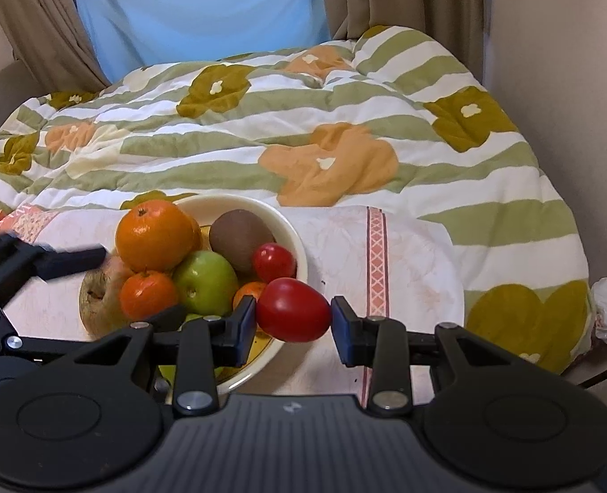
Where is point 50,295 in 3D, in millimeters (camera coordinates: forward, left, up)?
(303, 293, -62)

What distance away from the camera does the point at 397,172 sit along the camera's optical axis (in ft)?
1.953

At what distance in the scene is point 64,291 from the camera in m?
0.304

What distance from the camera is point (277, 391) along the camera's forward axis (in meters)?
0.222

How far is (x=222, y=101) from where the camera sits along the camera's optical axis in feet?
2.701

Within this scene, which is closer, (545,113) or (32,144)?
(545,113)

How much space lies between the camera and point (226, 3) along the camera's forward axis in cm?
110.1

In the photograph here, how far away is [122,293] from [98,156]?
0.812m

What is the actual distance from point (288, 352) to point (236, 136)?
2.122ft

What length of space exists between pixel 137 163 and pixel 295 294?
2.641 feet

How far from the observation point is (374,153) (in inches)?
24.39

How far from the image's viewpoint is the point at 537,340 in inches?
15.49

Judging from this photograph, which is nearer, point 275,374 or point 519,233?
point 275,374

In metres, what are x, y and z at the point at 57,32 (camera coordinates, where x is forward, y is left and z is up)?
(0.970, 1.128, 0.969)

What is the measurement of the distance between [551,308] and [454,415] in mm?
481

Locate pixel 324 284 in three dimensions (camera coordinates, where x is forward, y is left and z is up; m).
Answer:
(0.273, -0.017, -0.031)

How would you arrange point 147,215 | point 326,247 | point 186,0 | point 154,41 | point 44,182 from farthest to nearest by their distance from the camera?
point 154,41 > point 186,0 > point 44,182 > point 326,247 > point 147,215

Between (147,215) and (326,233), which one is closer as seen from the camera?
(147,215)

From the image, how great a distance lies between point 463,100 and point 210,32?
3.662 feet

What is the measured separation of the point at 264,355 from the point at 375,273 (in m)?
0.116

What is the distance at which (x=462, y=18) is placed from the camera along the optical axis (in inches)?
36.87

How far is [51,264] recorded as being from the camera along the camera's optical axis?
15.4 cm

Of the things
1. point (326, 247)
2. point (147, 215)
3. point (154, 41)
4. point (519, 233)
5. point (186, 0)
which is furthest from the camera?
point (154, 41)
